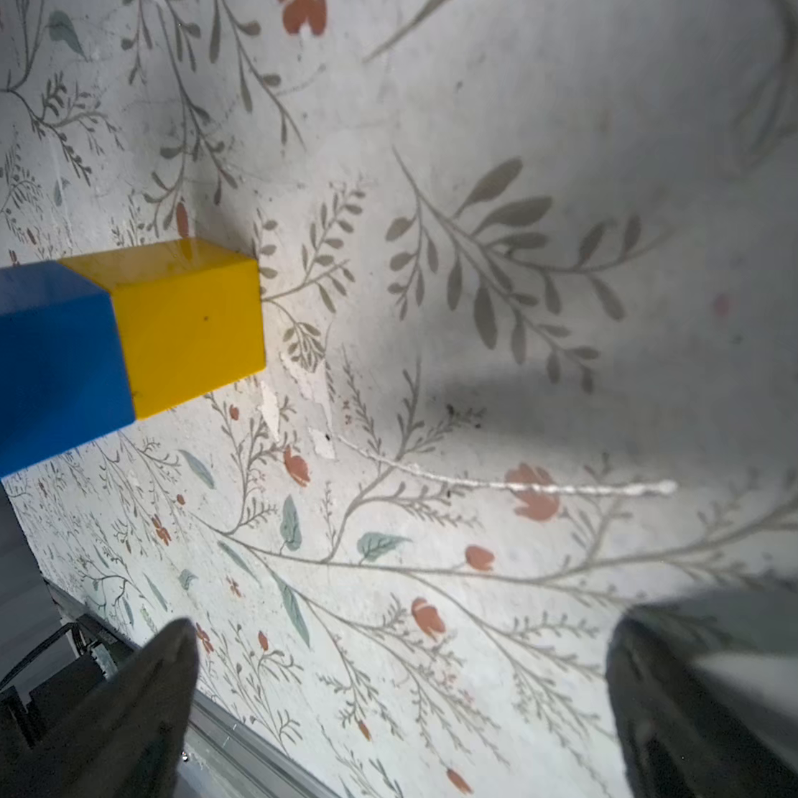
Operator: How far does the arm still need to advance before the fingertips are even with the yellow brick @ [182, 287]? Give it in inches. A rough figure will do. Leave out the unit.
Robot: 2
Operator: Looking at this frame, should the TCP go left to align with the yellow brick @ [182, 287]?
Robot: yes
